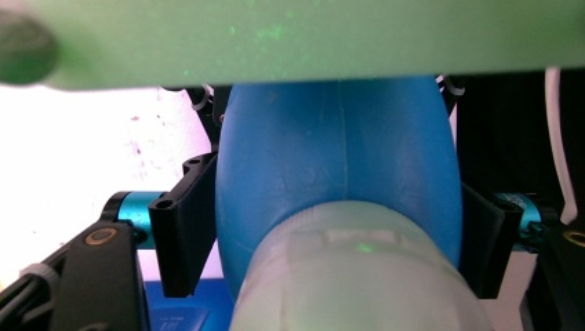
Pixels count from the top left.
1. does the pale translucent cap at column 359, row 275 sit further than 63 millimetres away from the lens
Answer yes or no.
no
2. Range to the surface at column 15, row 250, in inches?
The camera is 12.9 inches from the surface at column 15, row 250.
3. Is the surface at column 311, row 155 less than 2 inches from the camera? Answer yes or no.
no
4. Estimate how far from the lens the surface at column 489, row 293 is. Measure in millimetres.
I'd say 78 millimetres.
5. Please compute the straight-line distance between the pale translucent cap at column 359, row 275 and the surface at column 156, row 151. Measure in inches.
roughly 10.9 inches
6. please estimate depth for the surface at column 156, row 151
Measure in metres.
Maybe 0.285 metres.
